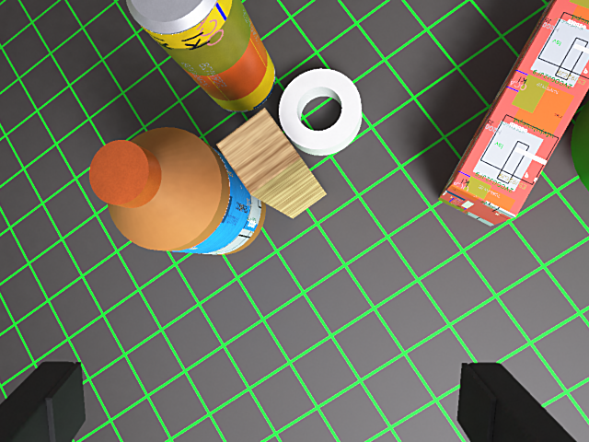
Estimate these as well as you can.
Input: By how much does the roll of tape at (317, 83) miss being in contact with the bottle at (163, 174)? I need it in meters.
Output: 0.039
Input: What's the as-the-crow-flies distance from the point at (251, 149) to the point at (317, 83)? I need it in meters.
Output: 0.126
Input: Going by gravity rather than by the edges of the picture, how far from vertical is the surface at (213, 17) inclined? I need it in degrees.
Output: 0
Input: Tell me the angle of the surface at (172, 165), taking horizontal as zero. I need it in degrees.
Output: 54
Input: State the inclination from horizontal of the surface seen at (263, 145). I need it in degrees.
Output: 0
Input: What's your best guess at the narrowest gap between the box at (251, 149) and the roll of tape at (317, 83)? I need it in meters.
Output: 0.006
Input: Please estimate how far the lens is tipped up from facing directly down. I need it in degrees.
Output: 11
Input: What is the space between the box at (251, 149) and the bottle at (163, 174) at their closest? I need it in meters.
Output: 0.007
